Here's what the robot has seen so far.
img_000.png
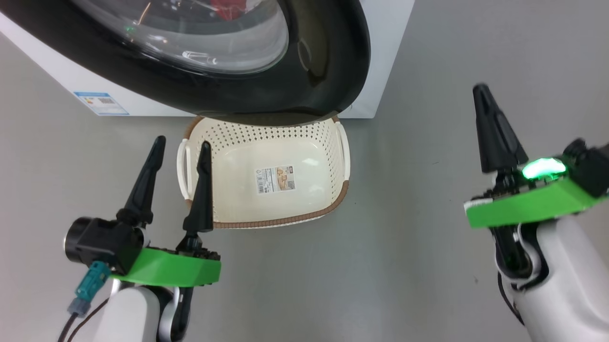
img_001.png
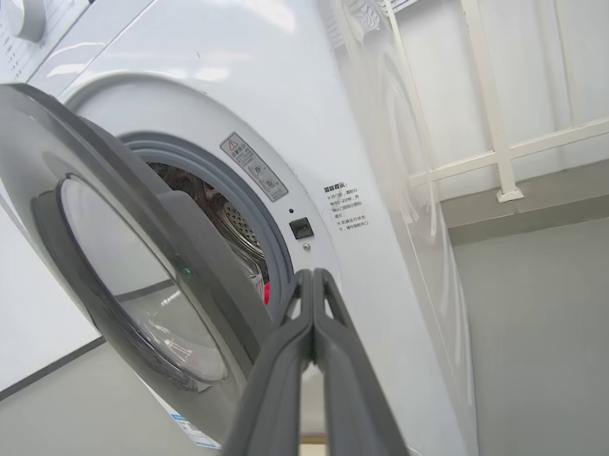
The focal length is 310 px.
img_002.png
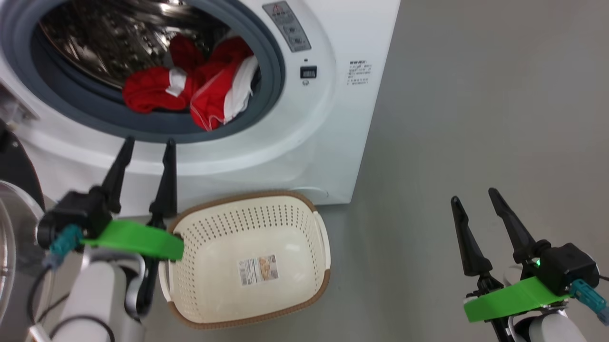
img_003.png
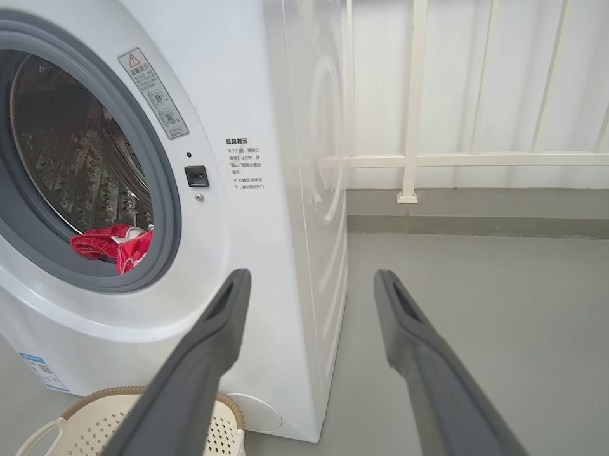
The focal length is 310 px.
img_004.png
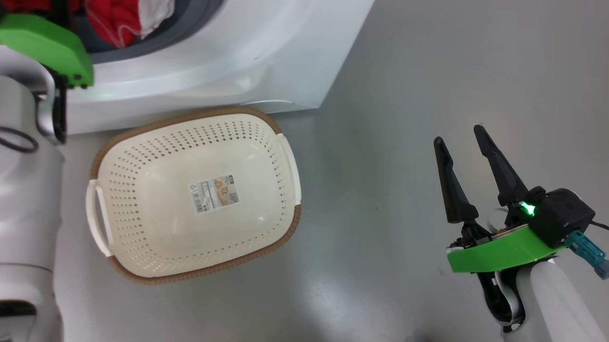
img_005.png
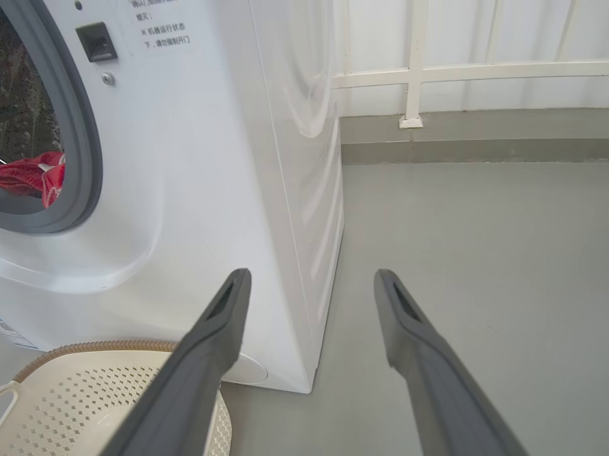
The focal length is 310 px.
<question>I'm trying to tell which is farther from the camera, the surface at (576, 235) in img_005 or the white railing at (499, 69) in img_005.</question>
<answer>the white railing at (499, 69) in img_005</answer>
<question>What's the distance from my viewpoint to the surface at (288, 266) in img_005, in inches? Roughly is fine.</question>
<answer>roughly 11 inches</answer>
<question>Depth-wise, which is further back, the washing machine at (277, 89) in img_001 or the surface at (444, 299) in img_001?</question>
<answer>the surface at (444, 299) in img_001</answer>
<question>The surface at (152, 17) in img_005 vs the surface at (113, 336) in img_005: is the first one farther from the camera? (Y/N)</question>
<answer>N</answer>
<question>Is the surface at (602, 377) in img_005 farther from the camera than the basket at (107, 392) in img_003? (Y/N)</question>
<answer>N</answer>
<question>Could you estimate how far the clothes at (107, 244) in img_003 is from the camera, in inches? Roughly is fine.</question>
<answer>roughly 18 inches</answer>
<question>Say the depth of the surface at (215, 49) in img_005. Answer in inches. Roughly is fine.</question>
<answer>roughly 6 inches</answer>
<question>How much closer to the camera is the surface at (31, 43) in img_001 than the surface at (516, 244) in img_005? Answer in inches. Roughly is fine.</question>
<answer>11 inches</answer>
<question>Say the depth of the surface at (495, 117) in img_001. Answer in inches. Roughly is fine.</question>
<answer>roughly 33 inches</answer>
